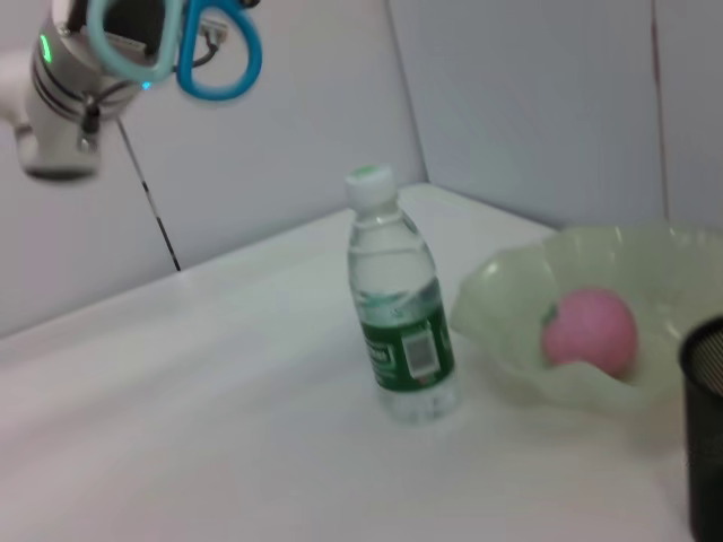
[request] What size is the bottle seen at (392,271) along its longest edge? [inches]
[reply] ~7.1 in
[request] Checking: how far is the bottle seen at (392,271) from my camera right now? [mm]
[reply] ~439 mm
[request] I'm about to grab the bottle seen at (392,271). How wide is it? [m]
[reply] ~0.057 m
